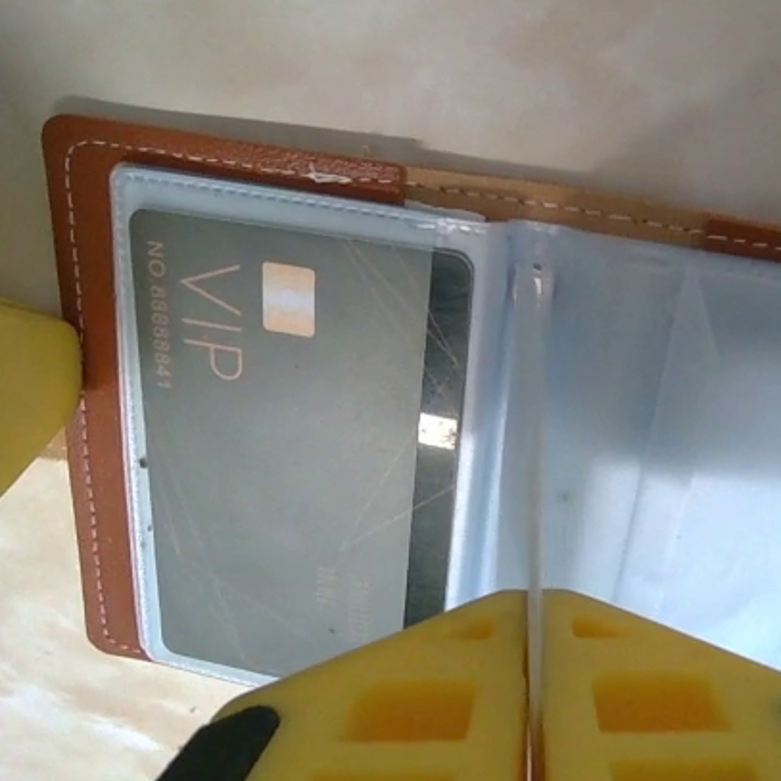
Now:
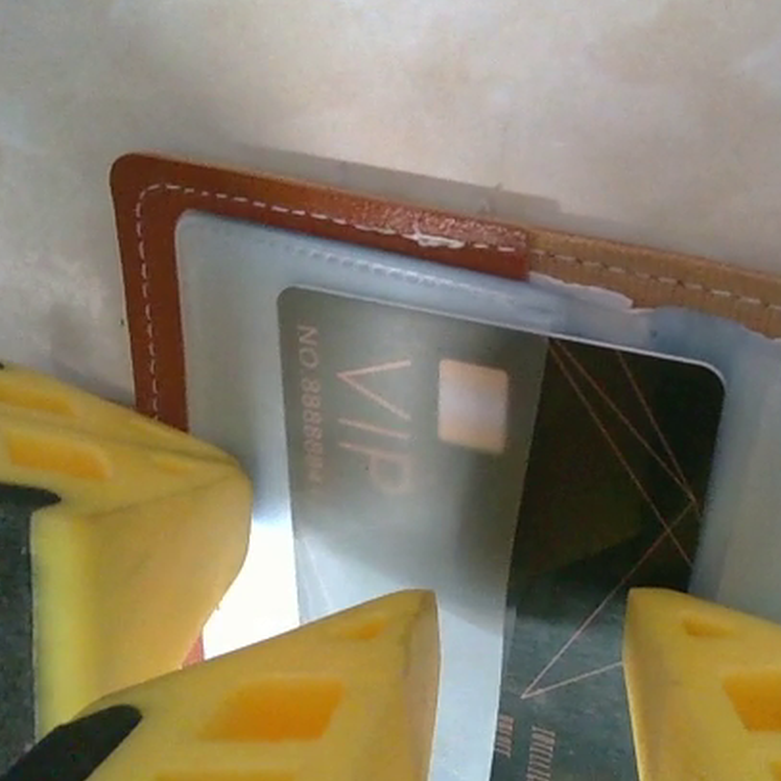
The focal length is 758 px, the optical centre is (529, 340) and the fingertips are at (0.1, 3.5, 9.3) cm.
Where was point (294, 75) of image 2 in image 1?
[246, 56]
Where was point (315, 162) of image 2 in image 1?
[255, 125]
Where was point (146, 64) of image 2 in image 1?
[106, 45]
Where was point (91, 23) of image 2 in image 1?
[53, 8]
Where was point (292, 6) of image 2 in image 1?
[249, 1]
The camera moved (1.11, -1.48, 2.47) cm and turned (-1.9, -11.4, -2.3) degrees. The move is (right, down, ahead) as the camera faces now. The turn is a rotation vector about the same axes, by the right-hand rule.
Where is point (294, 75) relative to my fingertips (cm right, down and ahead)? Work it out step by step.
Same point in image 1: (246, 56)
Lens distortion: small
Corrected for the turn = (246, 56) rotated by (1.9, 11.4, 2.3) degrees = (417, 34)
Parallax in x = 417 − 294 = 123 px
Pixels from centre = 417 − 529 = -112 px
Depth = (focal length × move right − pixels from centre × move ahead) ÷ parallax = (758 × 1.11 − (-112) × 2.47) ÷ 123 = (841.38 − (-276.64)) ÷ 123 = 1118.02 ÷ 123 = 9.1 cm
Right of the camera = (x − centre x) × depth ÷ focal length = (294 − 529) × 9.1 ÷ 758 = -2.8 cm
Down from the camera = (y − centre y) × depth ÷ focal length = (75 − 340) × 9.1 ÷ 758 = -3.2 cm
From the fingertips = (right, down, depth) − fingertips = (-2.8, -3.2, 9.1) − (0.1, 3.5, 9.3) = (-2.9, -6.7, -0.2) cm
Would the fingertips close on that exact spot? no
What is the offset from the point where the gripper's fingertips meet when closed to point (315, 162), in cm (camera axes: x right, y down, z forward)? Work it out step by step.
Same point in image 1: (255, 125)
Lens distortion: small
Corrected for the turn = (255, 125) rotated by (1.9, 11.4, 2.3) degrees = (423, 101)
Parallax in x = 423 − 315 = 108 px
Pixels from centre = 423 − 529 = -106 px
Depth = (focal length × move right − pixels from centre × move ahead) ÷ parallax = (758 × 1.11 − (-106) × 2.47) ÷ 108 = (841.38 − (-261.82)) ÷ 108 = 1103.2 ÷ 108 = 10.2 cm
Right of the camera = (x − centre x) × depth ÷ focal length = (315 − 529) × 10.2 ÷ 758 = -2.9 cm
Down from the camera = (y − centre y) × depth ÷ focal length = (162 − 340) × 10.2 ÷ 758 = -2.4 cm
From the fingertips = (right, down, depth) − fingertips = (-2.9, -2.4, 10.2) − (0.1, 3.5, 9.3) = (-3.0, -5.9, 0.9) cm
Would the fingertips close on that exact spot? no
